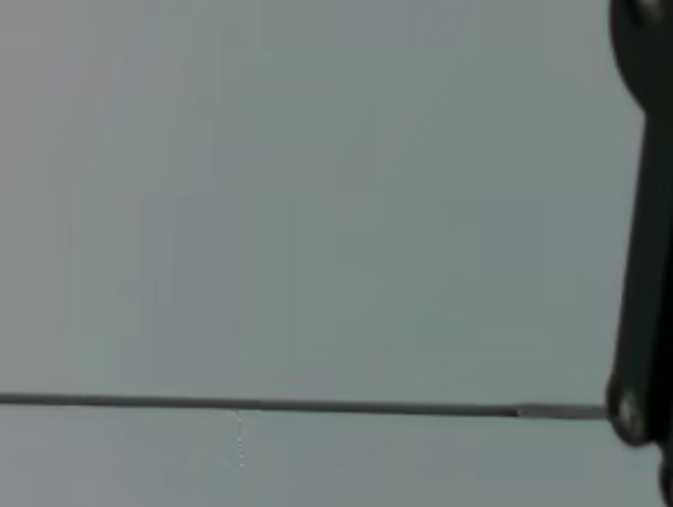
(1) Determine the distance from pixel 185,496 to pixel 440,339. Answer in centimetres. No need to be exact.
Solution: Pixel 440,339 lies at a distance from pixel 185,496 of about 9 centimetres.
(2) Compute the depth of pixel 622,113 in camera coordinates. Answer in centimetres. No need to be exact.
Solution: The photo places pixel 622,113 at a depth of 41 centimetres.
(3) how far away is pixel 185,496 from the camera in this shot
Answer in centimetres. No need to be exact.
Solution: Pixel 185,496 sits 41 centimetres from the camera.
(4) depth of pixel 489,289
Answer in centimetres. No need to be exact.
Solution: From where the picture was taken, pixel 489,289 is about 41 centimetres away.
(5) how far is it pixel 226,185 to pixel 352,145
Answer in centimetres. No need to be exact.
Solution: The actual distance between pixel 226,185 and pixel 352,145 is close to 4 centimetres.
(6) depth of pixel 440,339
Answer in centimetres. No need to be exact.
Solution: The depth of pixel 440,339 is 41 centimetres.
